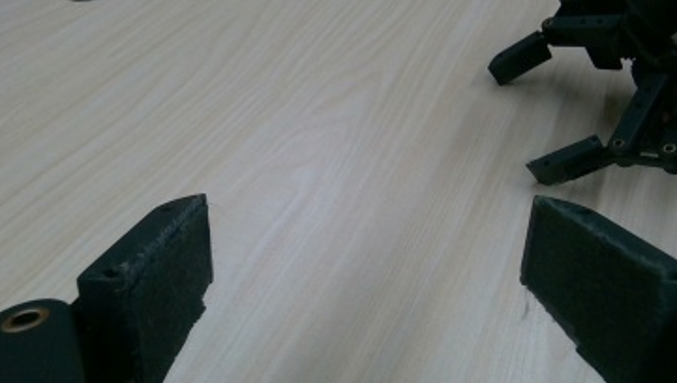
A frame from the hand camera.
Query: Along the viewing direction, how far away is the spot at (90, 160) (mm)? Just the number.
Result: 253
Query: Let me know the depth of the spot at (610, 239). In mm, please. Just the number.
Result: 74
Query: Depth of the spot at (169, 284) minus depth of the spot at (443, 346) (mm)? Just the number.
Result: -126
